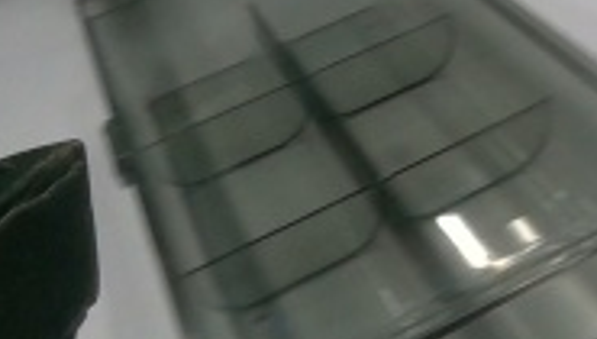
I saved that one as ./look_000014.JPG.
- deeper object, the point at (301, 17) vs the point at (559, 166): The point at (301, 17)
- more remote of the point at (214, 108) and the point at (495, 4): The point at (214, 108)
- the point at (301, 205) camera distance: 9.2 in
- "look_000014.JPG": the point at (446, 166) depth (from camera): 8.2 in
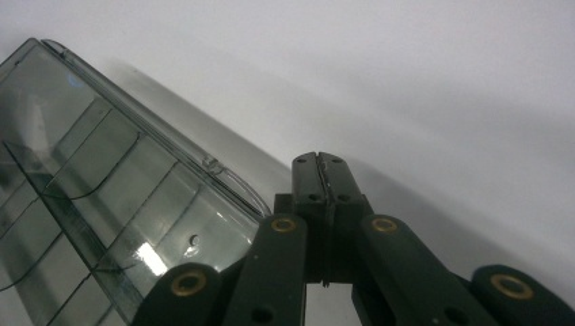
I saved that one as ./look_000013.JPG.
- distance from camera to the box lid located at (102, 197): 6.6 in
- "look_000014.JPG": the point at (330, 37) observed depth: 11.8 in
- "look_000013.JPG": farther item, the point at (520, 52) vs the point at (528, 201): The point at (520, 52)
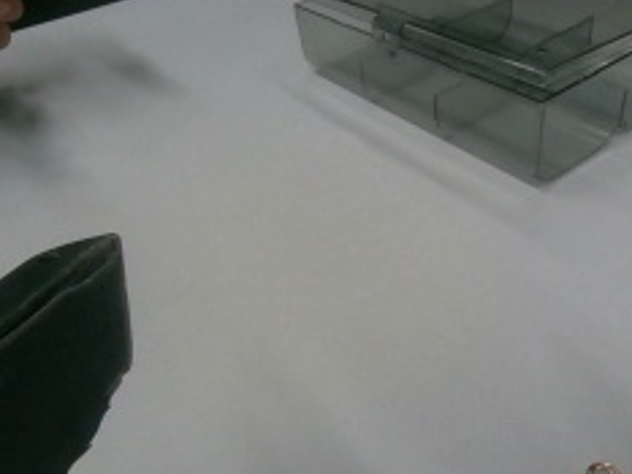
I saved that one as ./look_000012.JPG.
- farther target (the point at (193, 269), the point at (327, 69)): The point at (327, 69)
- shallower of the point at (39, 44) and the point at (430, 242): The point at (430, 242)
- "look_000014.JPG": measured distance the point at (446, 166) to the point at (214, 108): 4.4 in
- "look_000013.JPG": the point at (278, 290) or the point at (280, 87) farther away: The point at (280, 87)
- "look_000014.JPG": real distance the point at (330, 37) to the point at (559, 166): 4.8 in
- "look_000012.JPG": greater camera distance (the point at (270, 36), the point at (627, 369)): The point at (270, 36)
